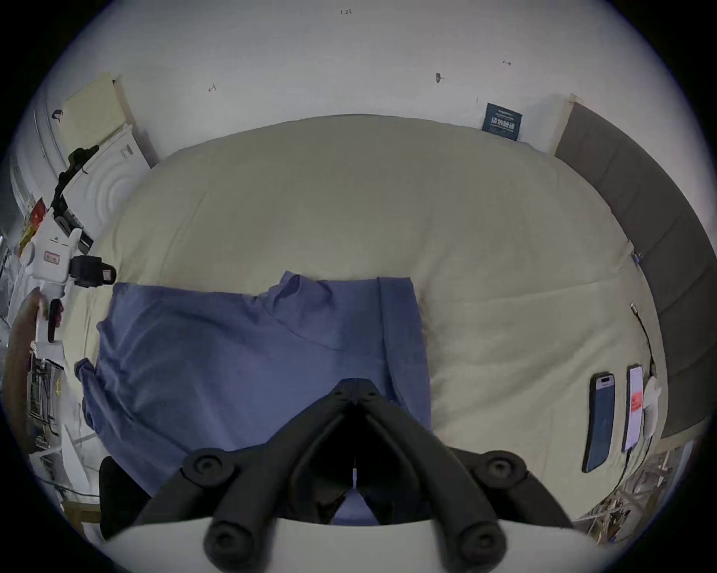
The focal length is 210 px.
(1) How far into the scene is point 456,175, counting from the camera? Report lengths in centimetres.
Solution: 37.0 centimetres.
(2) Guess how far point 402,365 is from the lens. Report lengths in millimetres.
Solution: 190 millimetres.
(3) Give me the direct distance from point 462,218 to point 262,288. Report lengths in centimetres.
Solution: 31.1 centimetres.
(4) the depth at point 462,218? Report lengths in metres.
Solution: 0.301 metres.
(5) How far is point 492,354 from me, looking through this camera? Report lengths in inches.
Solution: 7.8 inches.
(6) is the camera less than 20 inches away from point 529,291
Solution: Yes.
